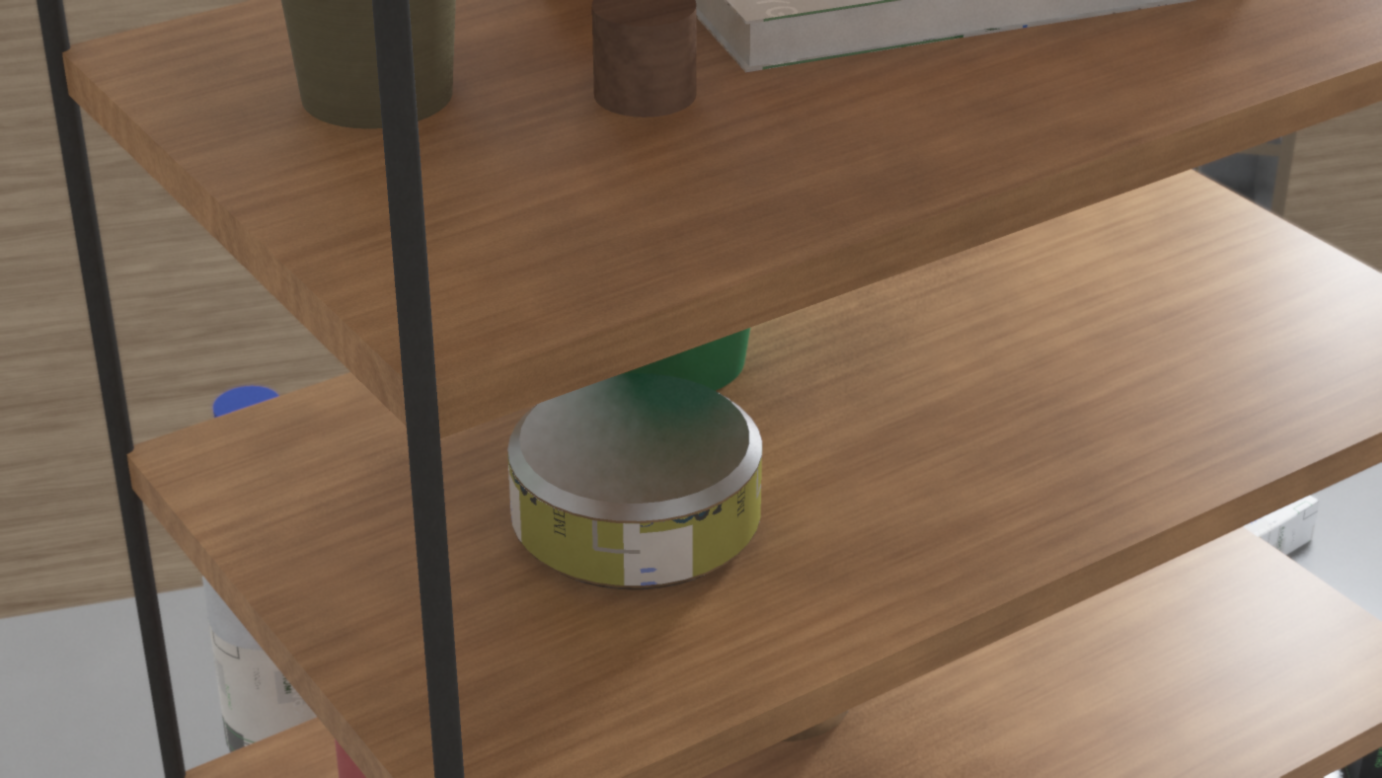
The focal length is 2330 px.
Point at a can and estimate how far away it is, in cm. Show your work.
Pixel: (636, 482)
Endpoints: (509, 481), (760, 481)
Size in the image = 760 - 509 = 251 px
Physical size: about 8.2 cm
Distance = focal length * physical size / size in the image = 2330 * 8.2 / 251 = 76.1 cm
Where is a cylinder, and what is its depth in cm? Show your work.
Pixel: (645, 55)
Endpoints: (593, 58), (696, 58)
Size in the image = 696 - 593 = 103 px
Physical size: about 3.1 cm
Distance = focal length * physical size / size in the image = 2330 * 3.1 / 103 = 70.1 cm
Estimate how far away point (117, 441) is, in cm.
82.7
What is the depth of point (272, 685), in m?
1.085
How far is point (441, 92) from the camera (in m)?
0.708
